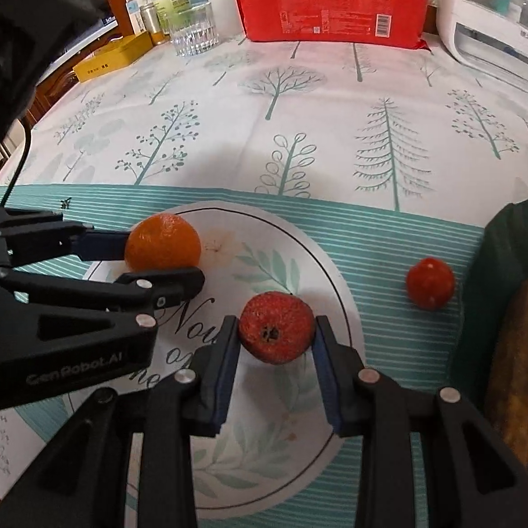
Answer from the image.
Taking error as where the robot ended minus where it should be, in image x increasing rightward: if it should be at the mandarin at pixel (164,240) but ended at the red fruit at pixel (275,322), is the error negative or positive? -> Positive
Reading the image line by line, starting at the top like a page of text, which of the mandarin at pixel (164,240) or the red fruit at pixel (275,322) comes earlier? -> The mandarin
In image pixels, stepping by dx = x of the red fruit at pixel (275,322) minus x of the mandarin at pixel (164,240) moves you which way, right or left? -> Right
